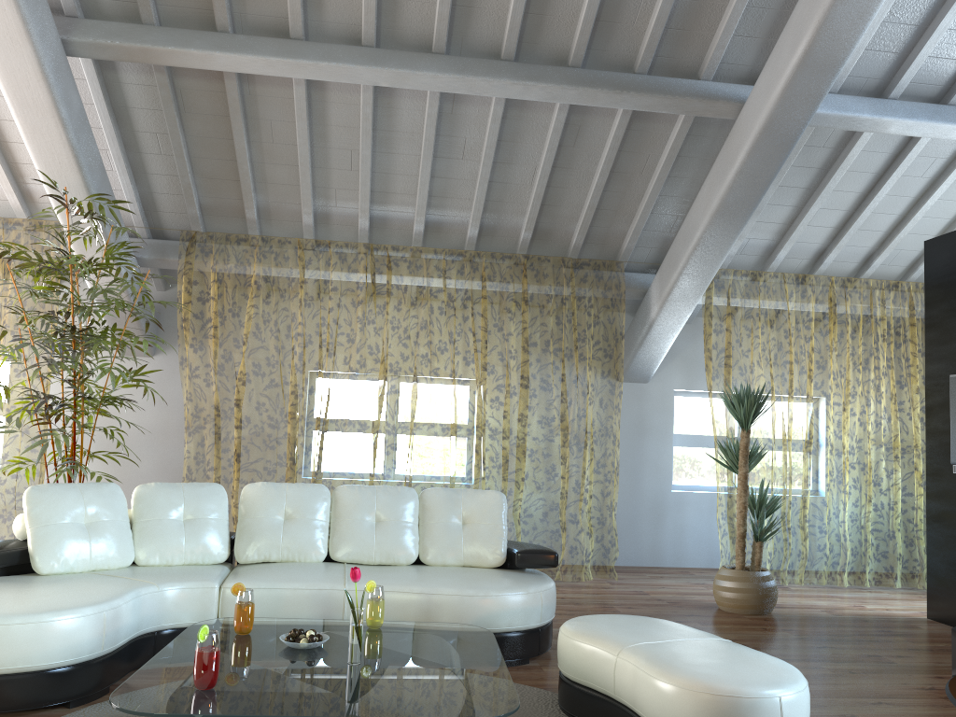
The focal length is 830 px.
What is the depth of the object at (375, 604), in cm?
335.2
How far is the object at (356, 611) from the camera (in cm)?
284.6
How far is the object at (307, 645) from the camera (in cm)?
302.3
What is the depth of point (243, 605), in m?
3.127
